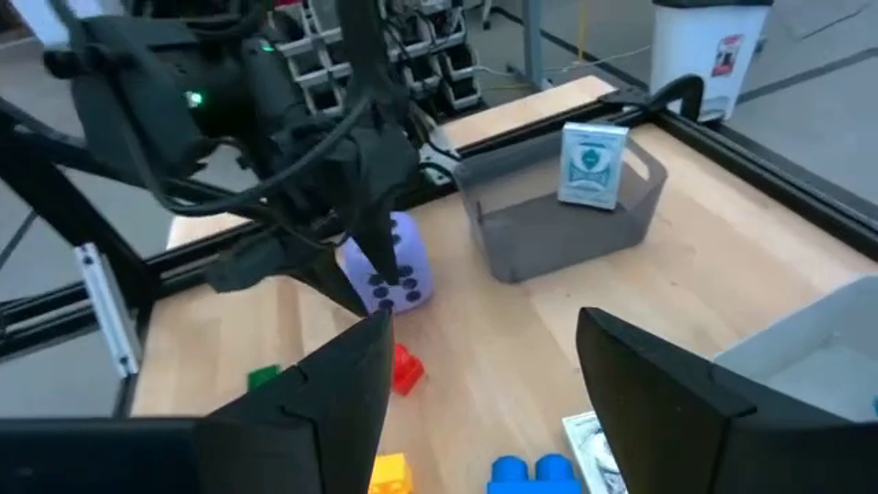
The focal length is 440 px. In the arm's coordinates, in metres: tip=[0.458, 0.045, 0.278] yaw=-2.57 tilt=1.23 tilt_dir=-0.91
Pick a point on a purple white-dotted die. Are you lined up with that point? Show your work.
Purple white-dotted die: pixel (414, 254)
Going straight down, the gripper lands: below the image
Error right in the image ≈ -0.084 m
Error up in the image ≈ 0.259 m
Image right, in the arm's axes = (cos(yaw), sin(yaw)) = (cos(-2.57), sin(-2.57)) = (-0.841, -0.541)
Image up, in the arm's axes = (-sin(yaw), cos(yaw)) = (0.541, -0.841)
Move = error right × image right + error up × image up = -0.084 × (-0.841, -0.541) + 0.259 × (0.541, -0.841) = (0.211, -0.172) m
Target = tip + move = (0.458, 0.045) + (0.211, -0.172) = (0.669, -0.127) m
Distance to move = √(0.211² + (-0.172)²) = 0.272 m
Lined up (within 0.02 m)? 0.272 ≥ 0.02, so no
